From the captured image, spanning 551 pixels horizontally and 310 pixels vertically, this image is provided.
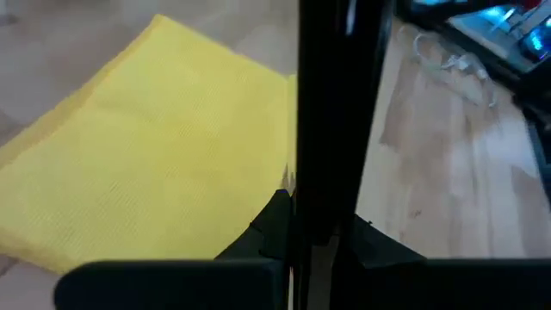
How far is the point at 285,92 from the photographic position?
0.967 ft

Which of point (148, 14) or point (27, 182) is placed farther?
point (148, 14)

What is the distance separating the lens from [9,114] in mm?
177

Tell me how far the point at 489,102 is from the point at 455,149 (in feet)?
0.686

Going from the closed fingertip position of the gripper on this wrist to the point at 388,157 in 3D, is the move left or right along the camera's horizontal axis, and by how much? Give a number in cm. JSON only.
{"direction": "right", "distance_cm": 11.2}

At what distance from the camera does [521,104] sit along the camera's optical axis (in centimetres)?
53.7

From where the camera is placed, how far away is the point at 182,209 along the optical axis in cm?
18.6

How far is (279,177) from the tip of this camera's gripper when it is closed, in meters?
0.123

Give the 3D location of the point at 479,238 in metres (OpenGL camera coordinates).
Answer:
(0.213, -0.085, -0.292)

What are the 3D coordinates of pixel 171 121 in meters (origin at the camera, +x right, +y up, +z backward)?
(-0.084, 0.028, -0.220)

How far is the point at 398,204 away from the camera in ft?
0.897

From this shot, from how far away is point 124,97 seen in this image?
0.707ft

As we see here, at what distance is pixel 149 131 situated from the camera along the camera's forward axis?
208 millimetres

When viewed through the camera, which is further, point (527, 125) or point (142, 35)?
point (527, 125)

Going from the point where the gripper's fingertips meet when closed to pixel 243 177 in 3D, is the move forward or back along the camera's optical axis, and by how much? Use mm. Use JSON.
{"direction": "forward", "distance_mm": 109}

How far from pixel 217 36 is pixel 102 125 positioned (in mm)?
163

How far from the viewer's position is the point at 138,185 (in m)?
0.183

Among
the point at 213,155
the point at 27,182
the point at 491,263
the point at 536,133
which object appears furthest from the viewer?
the point at 536,133

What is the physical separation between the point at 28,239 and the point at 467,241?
0.357 metres

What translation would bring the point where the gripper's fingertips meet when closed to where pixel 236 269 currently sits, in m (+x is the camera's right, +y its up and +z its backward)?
(-0.015, 0.005, 0.074)

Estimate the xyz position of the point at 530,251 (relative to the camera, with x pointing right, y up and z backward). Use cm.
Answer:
(28.5, -10.5, -31.1)

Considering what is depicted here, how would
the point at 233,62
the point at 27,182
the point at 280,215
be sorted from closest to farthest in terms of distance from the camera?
1. the point at 280,215
2. the point at 27,182
3. the point at 233,62

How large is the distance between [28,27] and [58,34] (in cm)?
1.8

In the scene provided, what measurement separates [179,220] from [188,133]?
7.1 cm

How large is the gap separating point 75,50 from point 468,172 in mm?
441

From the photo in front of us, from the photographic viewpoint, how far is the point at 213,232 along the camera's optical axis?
0.186 meters
